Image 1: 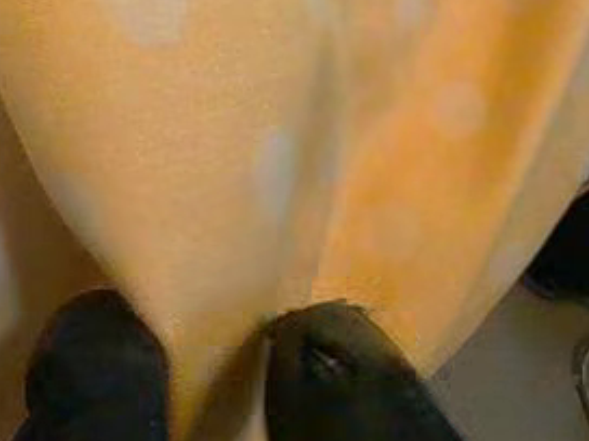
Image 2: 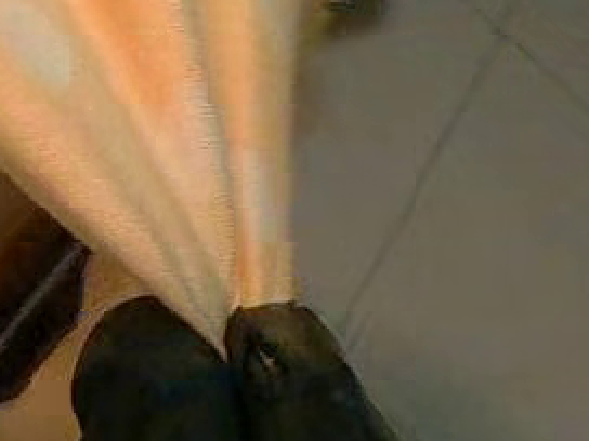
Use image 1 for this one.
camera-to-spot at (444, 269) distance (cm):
14
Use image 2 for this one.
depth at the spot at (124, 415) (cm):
7
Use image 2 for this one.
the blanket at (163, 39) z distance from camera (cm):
8
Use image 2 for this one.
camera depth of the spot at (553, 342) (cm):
95
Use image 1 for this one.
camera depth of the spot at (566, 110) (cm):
15
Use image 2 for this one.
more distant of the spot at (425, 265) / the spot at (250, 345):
spot at (425, 265)
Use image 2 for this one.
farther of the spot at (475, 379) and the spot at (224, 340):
spot at (475, 379)
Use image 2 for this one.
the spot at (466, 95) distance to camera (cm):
101
